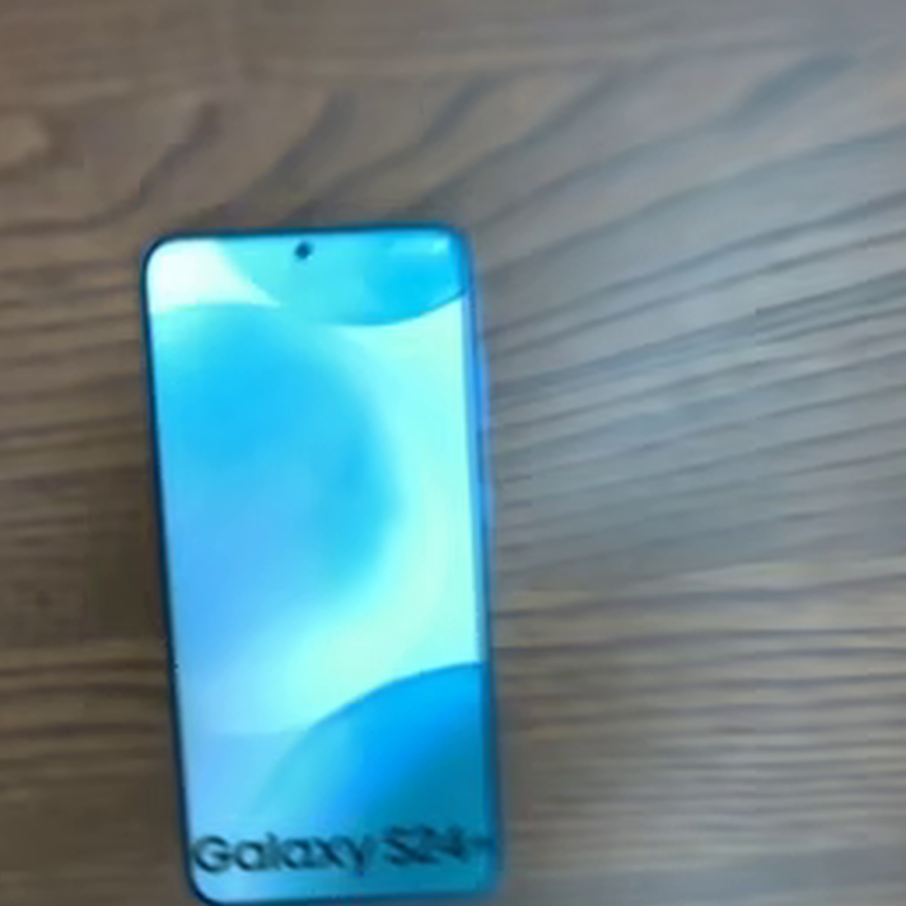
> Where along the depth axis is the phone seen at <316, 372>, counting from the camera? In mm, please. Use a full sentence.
The z-distance from the camera to the phone seen at <316, 372> is 257 mm.
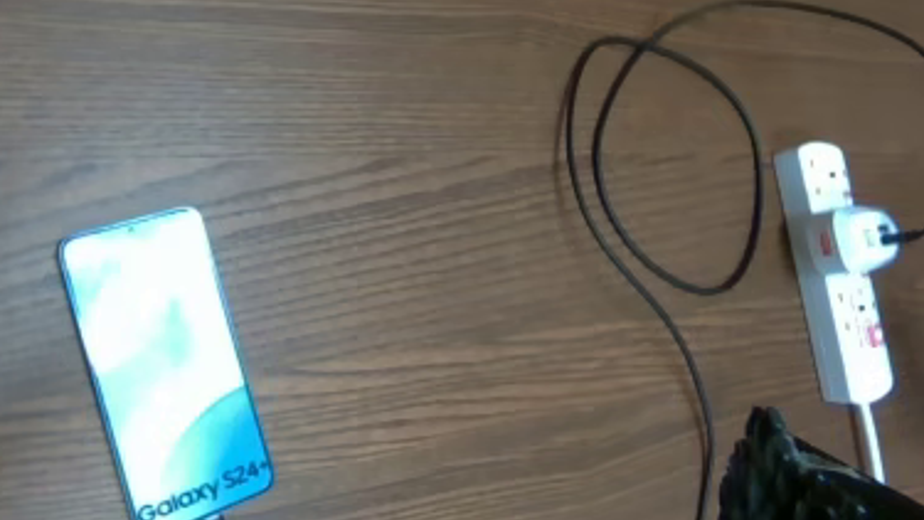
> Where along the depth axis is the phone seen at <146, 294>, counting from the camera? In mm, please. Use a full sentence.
The z-distance from the camera to the phone seen at <146, 294> is 418 mm.
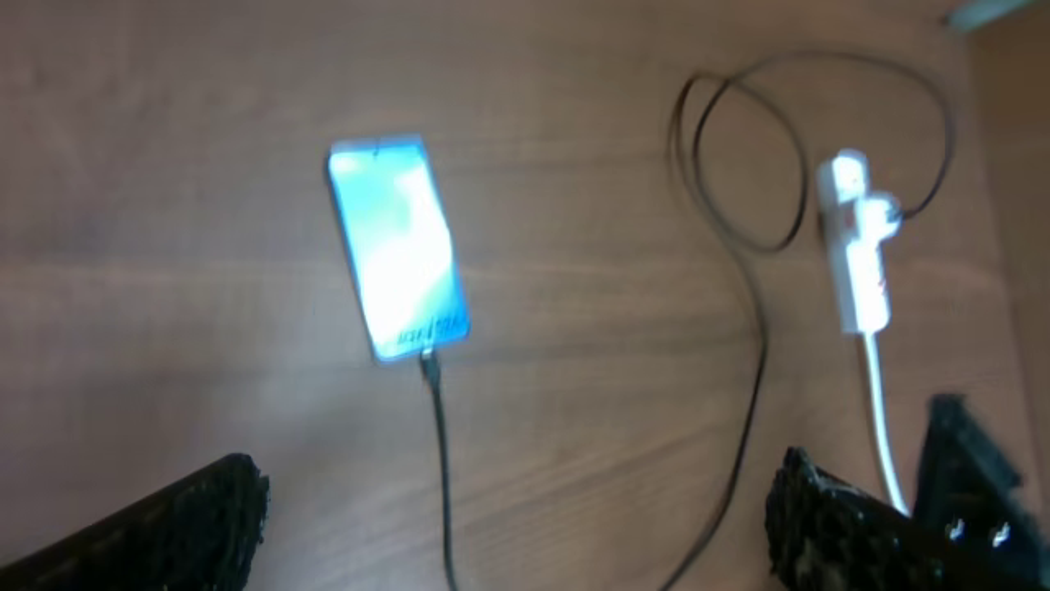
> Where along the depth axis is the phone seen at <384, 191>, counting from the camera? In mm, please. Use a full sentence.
The z-distance from the camera to the phone seen at <384, 191> is 401 mm.
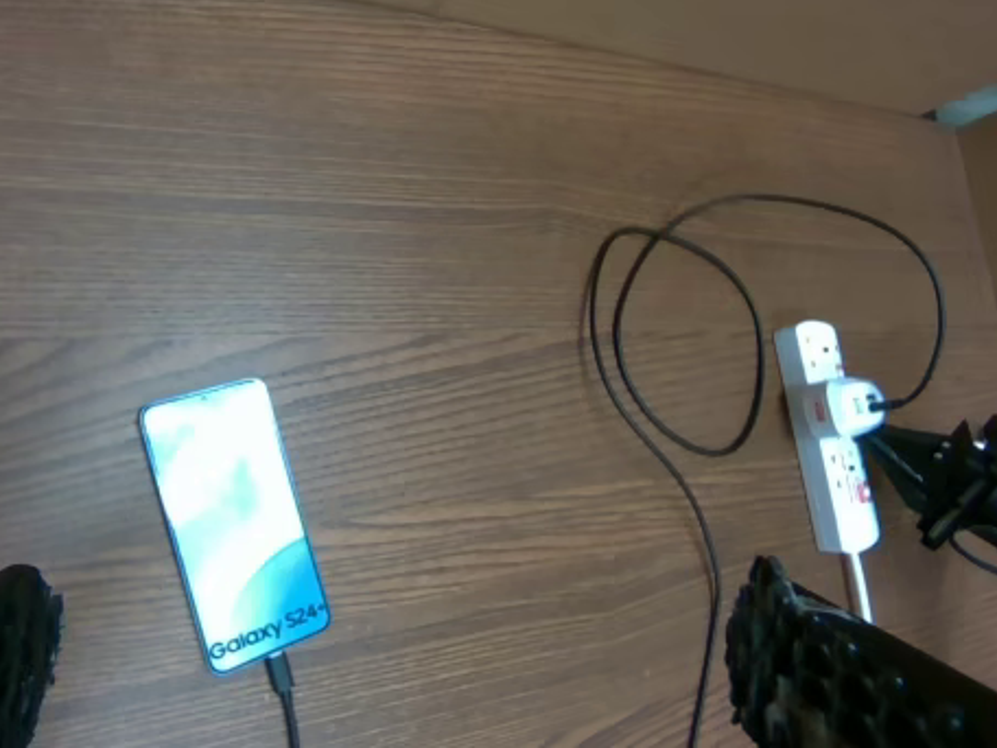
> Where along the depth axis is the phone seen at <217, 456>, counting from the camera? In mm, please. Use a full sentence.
The z-distance from the camera to the phone seen at <217, 456> is 418 mm.
